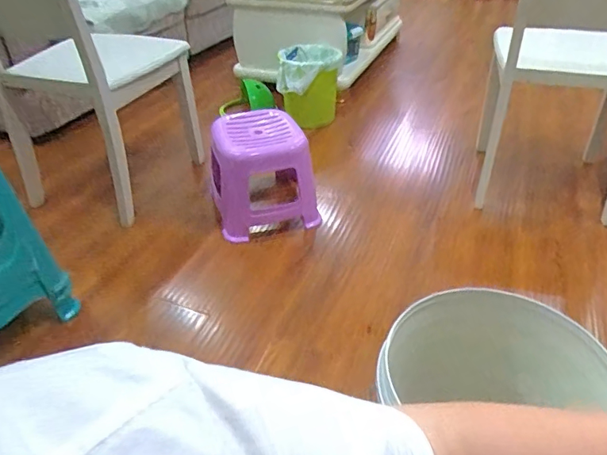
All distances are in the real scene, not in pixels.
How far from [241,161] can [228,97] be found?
124.2 cm

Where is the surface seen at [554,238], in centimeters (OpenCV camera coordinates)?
(70.1, 3.0, 134.1)

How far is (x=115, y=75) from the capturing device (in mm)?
2102

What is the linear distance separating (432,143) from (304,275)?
0.882 m

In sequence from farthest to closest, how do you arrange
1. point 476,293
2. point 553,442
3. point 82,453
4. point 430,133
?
point 430,133 > point 476,293 > point 553,442 > point 82,453

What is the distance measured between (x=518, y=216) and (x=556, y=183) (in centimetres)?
27.9

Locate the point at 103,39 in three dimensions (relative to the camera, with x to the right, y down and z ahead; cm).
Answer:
(-84.0, -79.2, 200.8)

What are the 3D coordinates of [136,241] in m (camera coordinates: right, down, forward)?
(-0.556, 0.046, 1.589)

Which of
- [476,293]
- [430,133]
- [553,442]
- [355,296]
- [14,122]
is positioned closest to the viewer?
[553,442]

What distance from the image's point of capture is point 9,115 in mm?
1672

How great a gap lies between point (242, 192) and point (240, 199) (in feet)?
0.091

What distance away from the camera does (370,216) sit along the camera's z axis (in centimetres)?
145.1

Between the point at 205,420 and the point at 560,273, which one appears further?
the point at 560,273

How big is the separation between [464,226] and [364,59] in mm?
1576

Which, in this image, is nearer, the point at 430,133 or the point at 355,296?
the point at 355,296

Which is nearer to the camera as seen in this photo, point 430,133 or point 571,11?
point 571,11

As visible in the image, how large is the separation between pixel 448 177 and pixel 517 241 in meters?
0.394

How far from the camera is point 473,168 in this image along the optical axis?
165.0 cm

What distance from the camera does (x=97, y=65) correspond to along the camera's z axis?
1.359 m

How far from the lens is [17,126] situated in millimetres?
1678

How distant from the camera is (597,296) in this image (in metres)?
1.177

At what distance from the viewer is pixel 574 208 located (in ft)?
4.752

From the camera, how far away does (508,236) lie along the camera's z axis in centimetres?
132.6
